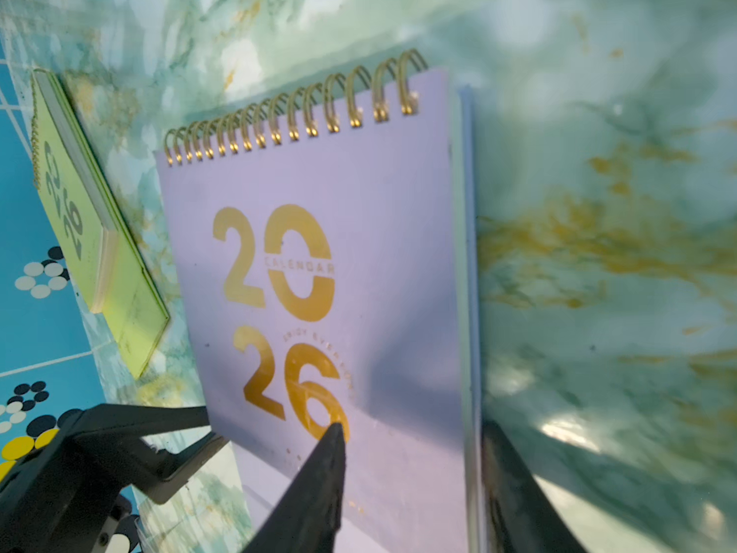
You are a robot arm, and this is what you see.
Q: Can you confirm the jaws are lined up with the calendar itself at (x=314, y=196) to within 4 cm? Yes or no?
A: no
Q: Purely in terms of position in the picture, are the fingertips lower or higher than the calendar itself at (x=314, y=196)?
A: lower
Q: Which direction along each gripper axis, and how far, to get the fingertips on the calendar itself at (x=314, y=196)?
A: left by 2.9 cm; up by 5.7 cm; forward by 3.7 cm
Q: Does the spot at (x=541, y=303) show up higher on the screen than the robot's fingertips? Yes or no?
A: yes
